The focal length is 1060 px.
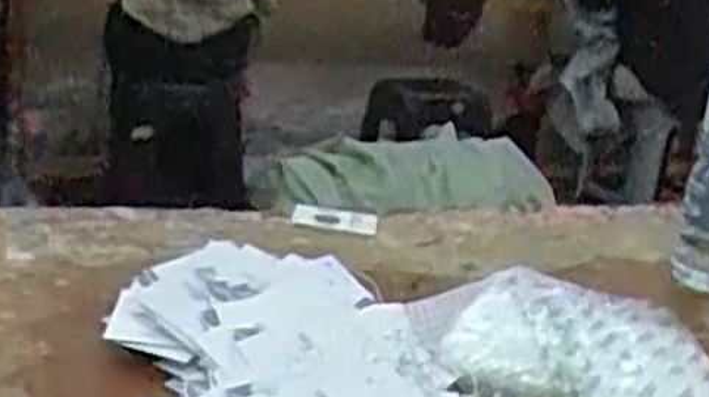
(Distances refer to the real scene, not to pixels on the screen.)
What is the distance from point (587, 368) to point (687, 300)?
1.081ft

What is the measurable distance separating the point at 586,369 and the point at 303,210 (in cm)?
41.1

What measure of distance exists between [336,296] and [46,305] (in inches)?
9.62

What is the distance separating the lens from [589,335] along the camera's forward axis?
840 mm

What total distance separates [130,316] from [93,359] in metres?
0.047

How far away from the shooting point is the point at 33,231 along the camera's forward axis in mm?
1004

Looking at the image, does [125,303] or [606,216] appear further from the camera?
[606,216]

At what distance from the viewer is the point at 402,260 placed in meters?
1.051

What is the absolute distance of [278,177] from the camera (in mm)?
2204

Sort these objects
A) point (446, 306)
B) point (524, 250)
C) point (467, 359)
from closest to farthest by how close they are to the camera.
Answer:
point (467, 359) < point (446, 306) < point (524, 250)

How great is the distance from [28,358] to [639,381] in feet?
1.501

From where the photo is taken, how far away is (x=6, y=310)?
851 millimetres

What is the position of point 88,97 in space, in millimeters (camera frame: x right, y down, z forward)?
(-685, -260, 2763)

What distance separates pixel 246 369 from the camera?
754 mm

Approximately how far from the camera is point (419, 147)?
2.352 meters

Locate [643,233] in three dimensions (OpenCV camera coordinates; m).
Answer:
(0.337, 0.040, 1.233)

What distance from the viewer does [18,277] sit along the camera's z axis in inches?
36.49

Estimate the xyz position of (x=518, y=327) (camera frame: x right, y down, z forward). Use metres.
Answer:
(0.132, 0.103, 0.850)

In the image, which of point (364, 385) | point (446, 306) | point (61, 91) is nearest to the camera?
point (364, 385)

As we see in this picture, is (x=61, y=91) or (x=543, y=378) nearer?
(x=543, y=378)

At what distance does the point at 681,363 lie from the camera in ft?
2.630

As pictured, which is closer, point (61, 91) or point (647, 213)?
point (647, 213)

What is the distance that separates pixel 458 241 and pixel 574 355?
1.105ft
